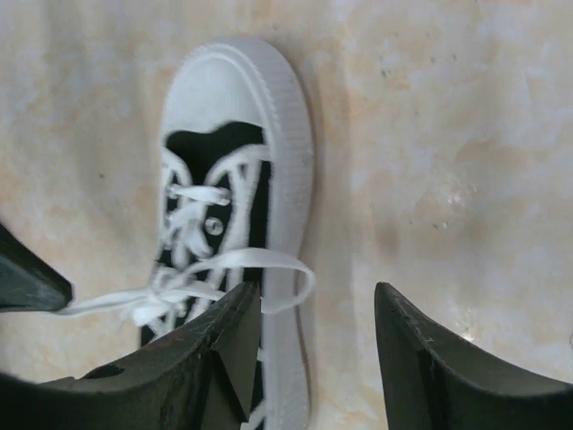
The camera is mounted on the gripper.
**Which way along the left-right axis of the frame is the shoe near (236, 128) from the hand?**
left

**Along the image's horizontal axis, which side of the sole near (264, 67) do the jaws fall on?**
right

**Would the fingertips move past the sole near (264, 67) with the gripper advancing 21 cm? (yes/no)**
yes

